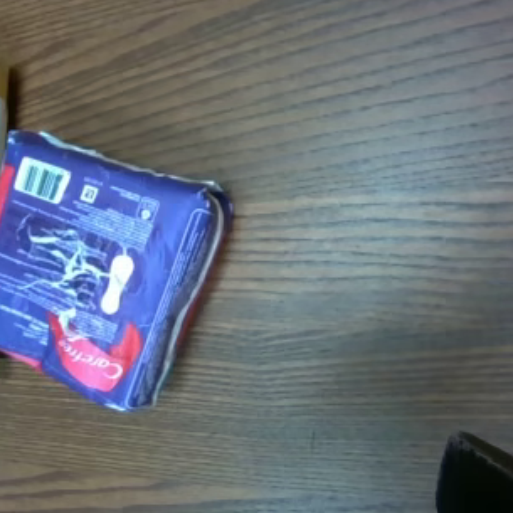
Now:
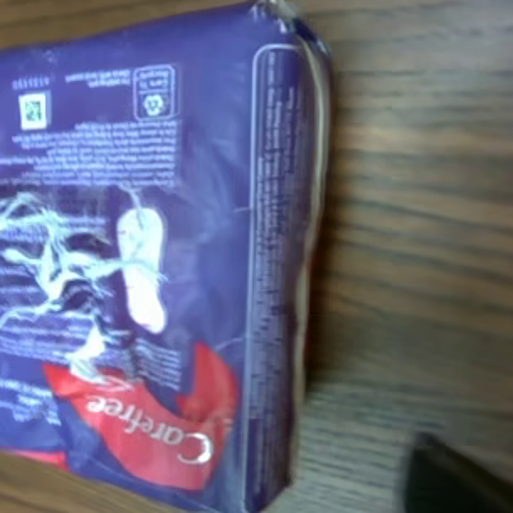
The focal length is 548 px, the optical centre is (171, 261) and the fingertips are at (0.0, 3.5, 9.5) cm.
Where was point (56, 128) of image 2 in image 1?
[97, 205]
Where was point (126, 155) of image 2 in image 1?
[126, 230]
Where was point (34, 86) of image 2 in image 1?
[94, 183]
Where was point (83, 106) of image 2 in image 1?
[114, 202]
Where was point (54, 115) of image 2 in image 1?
[98, 199]
